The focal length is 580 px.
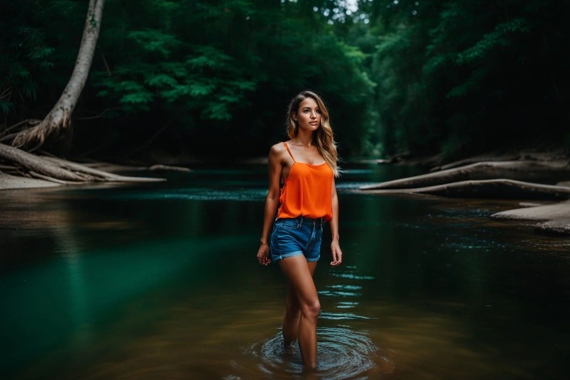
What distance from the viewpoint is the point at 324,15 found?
143ft

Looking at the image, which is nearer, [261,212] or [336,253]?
[336,253]

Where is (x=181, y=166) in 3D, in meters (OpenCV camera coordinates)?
(-6.38, -1.45, 35.94)

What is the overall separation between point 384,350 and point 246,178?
1939 cm

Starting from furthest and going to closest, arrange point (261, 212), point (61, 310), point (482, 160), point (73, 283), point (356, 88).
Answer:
point (356, 88), point (482, 160), point (261, 212), point (73, 283), point (61, 310)

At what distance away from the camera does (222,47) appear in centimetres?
3678

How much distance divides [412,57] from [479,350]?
3766cm

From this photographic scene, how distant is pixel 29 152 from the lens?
1961 centimetres

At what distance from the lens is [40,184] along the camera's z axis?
17.4m

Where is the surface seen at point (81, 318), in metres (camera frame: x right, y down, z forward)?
(-1.57, 0.99, 4.48)

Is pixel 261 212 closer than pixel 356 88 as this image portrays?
Yes

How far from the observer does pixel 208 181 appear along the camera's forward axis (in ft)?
69.3

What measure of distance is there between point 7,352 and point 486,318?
3380 millimetres

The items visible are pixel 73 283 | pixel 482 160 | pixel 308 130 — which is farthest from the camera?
pixel 482 160

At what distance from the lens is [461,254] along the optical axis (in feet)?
22.7

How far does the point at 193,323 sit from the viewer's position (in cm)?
431

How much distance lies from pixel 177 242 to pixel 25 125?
1619 cm

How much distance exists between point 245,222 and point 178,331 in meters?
5.90

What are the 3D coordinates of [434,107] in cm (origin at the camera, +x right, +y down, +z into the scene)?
(1000, -556, 3903)

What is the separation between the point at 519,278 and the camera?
5.66 metres

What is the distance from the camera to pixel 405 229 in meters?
9.10

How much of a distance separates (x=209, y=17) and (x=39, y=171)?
1977 cm

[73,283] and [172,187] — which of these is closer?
[73,283]
